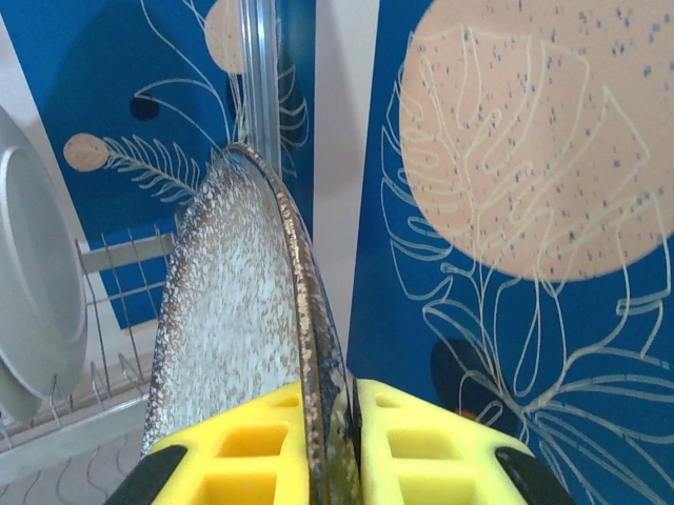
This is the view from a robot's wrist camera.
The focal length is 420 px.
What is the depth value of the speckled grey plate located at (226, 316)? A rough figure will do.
183 millimeters.

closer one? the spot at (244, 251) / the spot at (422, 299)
The spot at (244, 251).

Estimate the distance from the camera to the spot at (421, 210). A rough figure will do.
393 millimeters.

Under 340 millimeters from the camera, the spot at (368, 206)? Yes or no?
No.

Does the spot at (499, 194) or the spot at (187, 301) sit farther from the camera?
The spot at (499, 194).

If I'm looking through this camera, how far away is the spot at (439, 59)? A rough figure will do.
325 millimeters.

